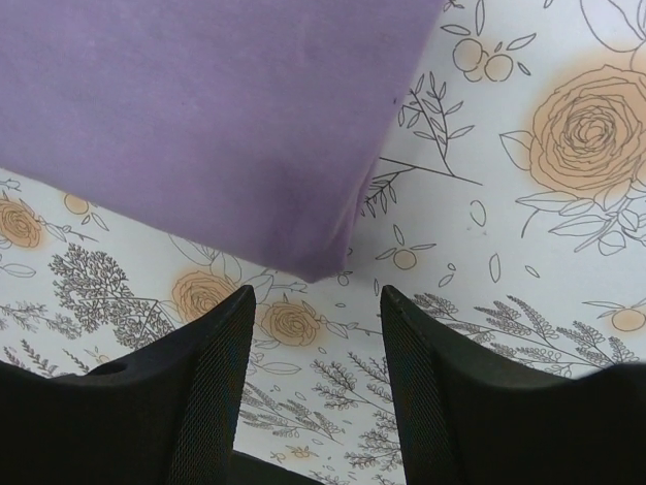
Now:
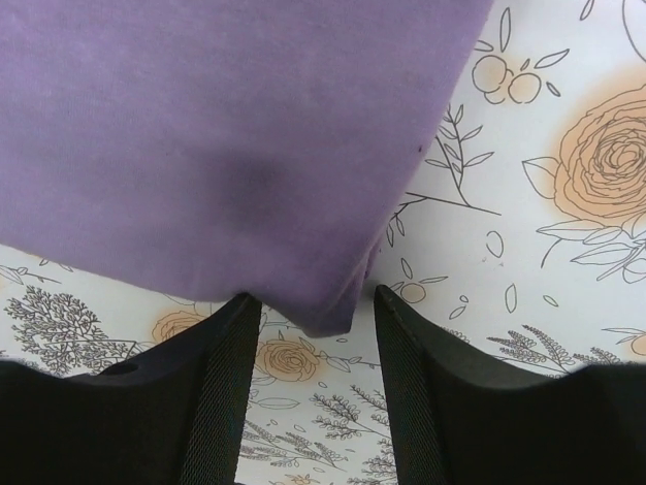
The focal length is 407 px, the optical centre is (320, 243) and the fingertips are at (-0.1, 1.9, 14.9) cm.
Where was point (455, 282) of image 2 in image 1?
[443, 249]
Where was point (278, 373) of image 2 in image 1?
[281, 336]
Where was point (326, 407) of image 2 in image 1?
[325, 374]
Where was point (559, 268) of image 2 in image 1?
[539, 239]
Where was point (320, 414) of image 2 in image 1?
[319, 381]
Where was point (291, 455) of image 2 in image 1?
[292, 425]
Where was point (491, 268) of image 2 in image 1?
[475, 237]
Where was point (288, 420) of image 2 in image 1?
[290, 386]
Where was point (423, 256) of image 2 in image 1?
[413, 223]
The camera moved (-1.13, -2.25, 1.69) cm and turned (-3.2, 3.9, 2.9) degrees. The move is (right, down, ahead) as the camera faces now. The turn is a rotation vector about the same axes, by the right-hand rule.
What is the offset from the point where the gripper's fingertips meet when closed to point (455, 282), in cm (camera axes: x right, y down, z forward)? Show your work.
Same point in image 1: (443, 249)
Lens distortion: small
With the camera's turn undone = (443, 249) rotated by (3.2, -3.9, -2.9) degrees = (413, 221)
Shift in y = 221 − 282 = -61 px
Pixels from centre = 221 − 243 = -22 px
Depth = (focal length × move down − pixels from centre × move ahead) ÷ shift = (407 × (-2.25) − (-22) × 1.69) ÷ (-61) = (-915.75 − (-37.18)) ÷ (-61) = -878.57 ÷ (-61) = 14.4 cm
Right of the camera = (x − centre x) × depth ÷ focal length = (455 − 320) × 14.4 ÷ 407 = 4.8 cm
Down from the camera = (y − centre y) × depth ÷ focal length = (282 − 243) × 14.4 ÷ 407 = 1.4 cm
Offset = (right, down, depth) − fingertips = (4.8, 1.4, 14.4) − (-0.1, 1.9, 14.9) = (4.9, -0.5, -0.5) cm
Between the fingers? maybe
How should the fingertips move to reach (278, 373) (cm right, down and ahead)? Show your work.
Same point in image 1: (281, 336)
Lens distortion: small
With the camera's turn undone = (281, 336) rotated by (3.2, -3.9, -2.9) degrees = (258, 316)
Shift in y = 316 − 373 = -57 px
Pixels from centre = 316 − 243 = 73 px
Depth = (focal length × move down − pixels from centre × move ahead) ÷ shift = (407 × (-2.25) − 73 × 1.69) ÷ (-57) = (-915.75 − 123.37) ÷ (-57) = -1039.12 ÷ (-57) = 18.2 cm
Right of the camera = (x − centre x) × depth ÷ focal length = (278 − 320) × 18.2 ÷ 407 = -1.9 cm
Down from the camera = (y − centre y) × depth ÷ focal length = (373 − 243) × 18.2 ÷ 407 = 5.8 cm
Offset = (right, down, depth) − fingertips = (-1.9, 5.8, 18.2) − (-0.1, 1.9, 14.9) = (-1.8, 3.9, 3.3) cm
Between the fingers? no
